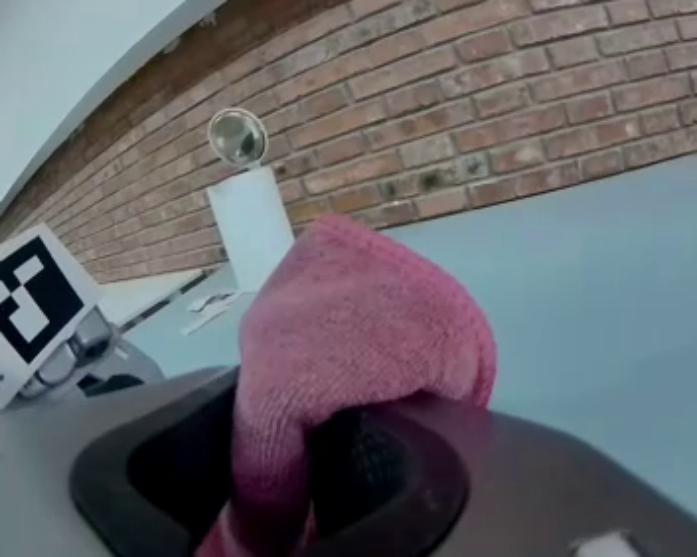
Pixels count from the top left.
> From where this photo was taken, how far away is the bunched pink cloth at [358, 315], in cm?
Approximately 9.0 cm.
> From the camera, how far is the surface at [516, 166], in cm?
About 57.2 cm from the camera.
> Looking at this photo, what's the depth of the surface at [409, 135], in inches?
Close to 23.3 in.
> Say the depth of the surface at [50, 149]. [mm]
Roughly 788 mm.
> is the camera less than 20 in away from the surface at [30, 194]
Nope.
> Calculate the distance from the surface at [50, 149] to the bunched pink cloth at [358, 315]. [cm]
About 153.6 cm apart.
